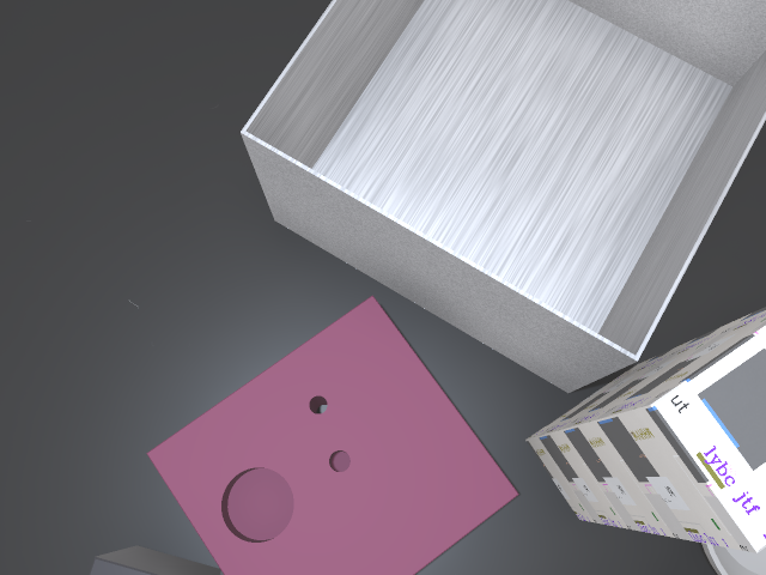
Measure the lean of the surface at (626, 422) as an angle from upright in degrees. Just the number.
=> 0
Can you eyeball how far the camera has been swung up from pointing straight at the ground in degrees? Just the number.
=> 14
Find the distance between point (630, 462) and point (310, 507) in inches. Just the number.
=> 7
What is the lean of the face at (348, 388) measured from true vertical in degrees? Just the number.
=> 90
